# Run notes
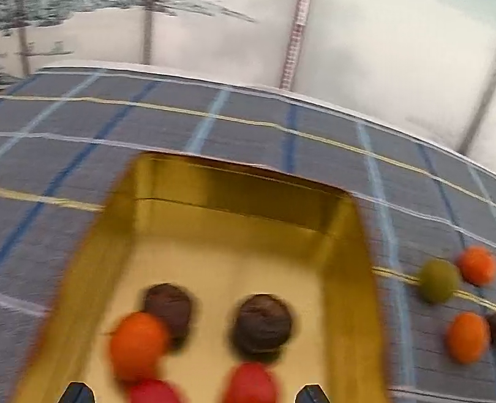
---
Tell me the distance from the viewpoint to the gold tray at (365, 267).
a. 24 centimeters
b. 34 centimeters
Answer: a.
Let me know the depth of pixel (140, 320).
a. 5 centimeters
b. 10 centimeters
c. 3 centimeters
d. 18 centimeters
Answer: d.
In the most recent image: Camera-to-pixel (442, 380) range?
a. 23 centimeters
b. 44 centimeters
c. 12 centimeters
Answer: a.
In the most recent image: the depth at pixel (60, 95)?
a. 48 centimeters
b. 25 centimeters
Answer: a.
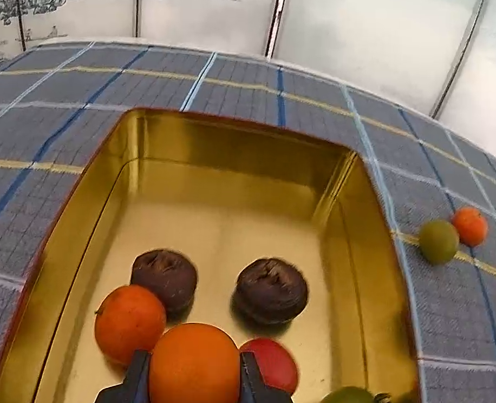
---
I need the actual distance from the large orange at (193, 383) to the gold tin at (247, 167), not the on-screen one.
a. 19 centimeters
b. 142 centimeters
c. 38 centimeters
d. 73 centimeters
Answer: a.
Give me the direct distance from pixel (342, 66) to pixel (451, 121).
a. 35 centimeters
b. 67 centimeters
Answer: a.
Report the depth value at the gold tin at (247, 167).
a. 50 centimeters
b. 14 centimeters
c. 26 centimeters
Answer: c.
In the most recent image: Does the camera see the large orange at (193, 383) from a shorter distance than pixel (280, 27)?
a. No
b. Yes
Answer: b.
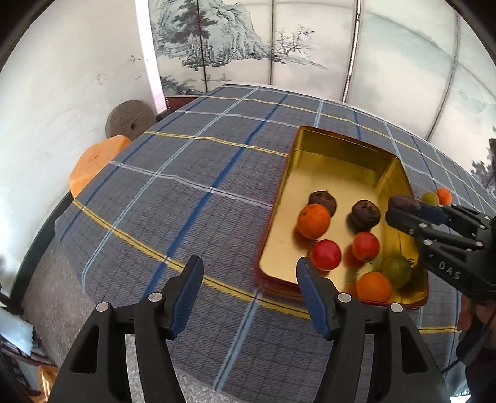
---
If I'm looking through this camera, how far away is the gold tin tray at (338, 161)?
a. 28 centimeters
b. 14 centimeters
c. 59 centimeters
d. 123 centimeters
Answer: a.
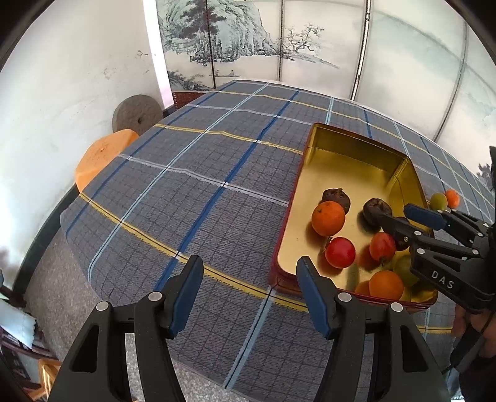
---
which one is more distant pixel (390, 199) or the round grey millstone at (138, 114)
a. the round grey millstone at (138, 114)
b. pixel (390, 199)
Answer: a.
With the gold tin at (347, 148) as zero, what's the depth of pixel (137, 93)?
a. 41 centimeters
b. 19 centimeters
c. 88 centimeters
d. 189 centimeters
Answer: c.
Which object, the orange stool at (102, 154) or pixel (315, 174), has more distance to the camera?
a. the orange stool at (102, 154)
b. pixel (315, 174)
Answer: a.
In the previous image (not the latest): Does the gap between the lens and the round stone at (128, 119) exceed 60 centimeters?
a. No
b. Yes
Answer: b.
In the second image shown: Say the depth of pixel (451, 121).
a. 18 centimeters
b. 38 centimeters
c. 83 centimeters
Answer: c.
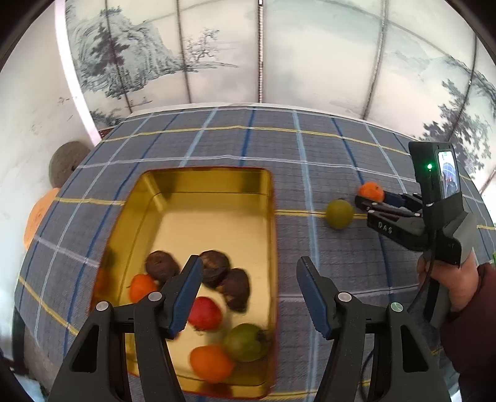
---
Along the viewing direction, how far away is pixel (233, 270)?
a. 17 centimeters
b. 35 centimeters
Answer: a.
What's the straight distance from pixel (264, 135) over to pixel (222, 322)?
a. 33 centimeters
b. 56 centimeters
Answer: a.
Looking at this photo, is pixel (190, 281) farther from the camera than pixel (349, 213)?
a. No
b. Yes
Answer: a.
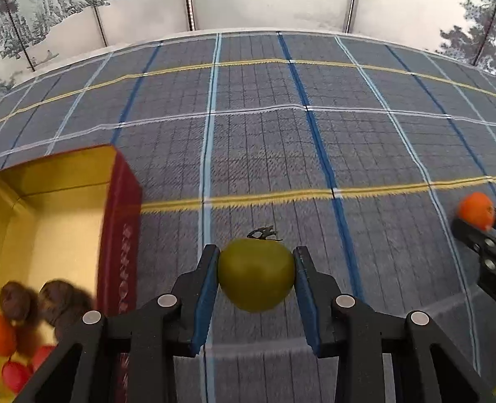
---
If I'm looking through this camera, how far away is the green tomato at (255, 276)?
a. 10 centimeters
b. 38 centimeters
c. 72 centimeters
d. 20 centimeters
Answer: a.
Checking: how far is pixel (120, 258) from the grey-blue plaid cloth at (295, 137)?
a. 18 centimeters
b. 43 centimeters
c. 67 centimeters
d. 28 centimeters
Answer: a.
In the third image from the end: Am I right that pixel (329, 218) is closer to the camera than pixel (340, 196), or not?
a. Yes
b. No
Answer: a.
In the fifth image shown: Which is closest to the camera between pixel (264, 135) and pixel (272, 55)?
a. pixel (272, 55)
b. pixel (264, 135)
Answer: b.
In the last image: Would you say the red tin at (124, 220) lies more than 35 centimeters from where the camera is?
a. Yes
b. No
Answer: b.
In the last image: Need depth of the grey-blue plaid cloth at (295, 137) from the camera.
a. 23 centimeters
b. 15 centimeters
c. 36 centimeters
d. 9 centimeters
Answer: a.
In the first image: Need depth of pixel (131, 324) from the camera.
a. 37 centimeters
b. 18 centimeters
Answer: b.
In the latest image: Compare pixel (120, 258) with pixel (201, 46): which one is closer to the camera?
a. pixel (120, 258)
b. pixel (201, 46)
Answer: a.
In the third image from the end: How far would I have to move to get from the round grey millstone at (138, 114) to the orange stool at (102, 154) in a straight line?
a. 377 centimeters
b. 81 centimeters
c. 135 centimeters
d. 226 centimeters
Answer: b.
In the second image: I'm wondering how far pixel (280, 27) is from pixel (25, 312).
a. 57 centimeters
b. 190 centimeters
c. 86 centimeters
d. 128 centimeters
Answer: c.
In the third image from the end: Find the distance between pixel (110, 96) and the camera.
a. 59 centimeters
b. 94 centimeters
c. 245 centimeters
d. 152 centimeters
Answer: b.
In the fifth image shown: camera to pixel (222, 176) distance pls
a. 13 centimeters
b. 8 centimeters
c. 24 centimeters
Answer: c.
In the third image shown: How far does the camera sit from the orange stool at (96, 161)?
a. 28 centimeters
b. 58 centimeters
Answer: b.
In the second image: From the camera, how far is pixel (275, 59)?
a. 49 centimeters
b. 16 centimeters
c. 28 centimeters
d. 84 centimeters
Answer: d.
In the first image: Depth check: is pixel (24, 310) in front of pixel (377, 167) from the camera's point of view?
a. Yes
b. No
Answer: a.
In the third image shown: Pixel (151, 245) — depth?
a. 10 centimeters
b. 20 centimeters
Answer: b.
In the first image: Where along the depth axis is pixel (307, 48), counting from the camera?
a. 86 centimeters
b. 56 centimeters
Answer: a.
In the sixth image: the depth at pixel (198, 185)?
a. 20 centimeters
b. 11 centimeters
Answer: a.
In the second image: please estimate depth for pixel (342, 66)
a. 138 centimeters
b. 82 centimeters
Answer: b.
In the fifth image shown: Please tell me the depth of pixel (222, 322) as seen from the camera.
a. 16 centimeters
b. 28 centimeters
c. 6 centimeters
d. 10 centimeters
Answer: a.
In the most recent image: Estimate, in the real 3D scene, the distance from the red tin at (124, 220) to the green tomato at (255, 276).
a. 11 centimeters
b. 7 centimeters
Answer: a.
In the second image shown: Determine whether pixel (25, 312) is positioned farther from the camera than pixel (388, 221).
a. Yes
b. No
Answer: b.
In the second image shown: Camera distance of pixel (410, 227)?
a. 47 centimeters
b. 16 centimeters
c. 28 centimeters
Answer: c.
